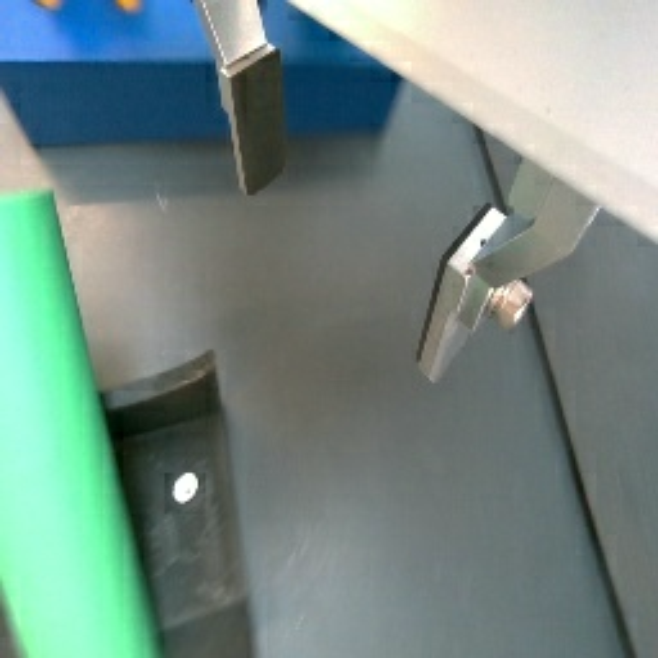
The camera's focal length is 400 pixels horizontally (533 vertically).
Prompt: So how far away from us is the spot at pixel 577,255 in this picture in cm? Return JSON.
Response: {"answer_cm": 25.5}

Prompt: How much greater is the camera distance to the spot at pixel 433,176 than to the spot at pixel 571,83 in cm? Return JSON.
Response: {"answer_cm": 22.5}

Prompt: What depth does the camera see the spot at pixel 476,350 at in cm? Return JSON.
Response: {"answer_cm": 25.9}

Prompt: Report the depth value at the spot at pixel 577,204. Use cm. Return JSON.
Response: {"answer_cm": 8.3}

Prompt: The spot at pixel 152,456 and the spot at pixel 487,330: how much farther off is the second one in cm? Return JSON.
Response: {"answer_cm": 6.4}

